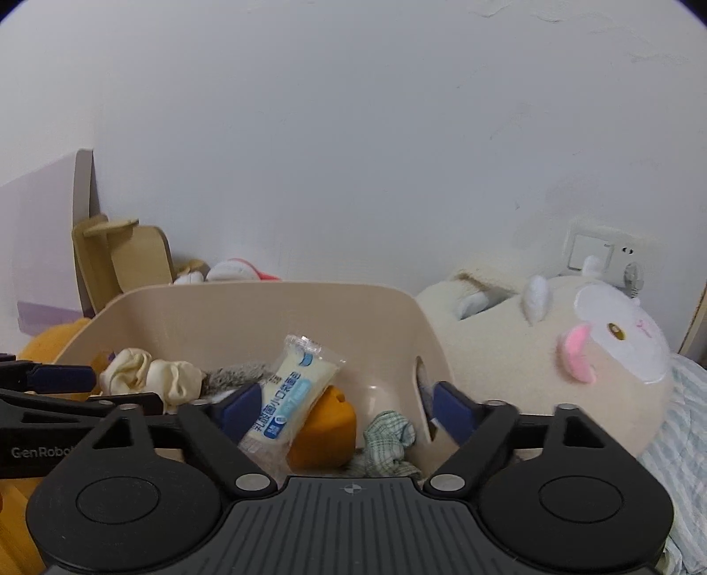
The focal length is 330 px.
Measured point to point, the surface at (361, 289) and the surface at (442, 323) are 8.1 centimeters apart.
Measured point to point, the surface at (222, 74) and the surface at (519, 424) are 49.4 centimeters apart.
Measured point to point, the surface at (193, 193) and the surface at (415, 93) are 34.3 centimeters apart.
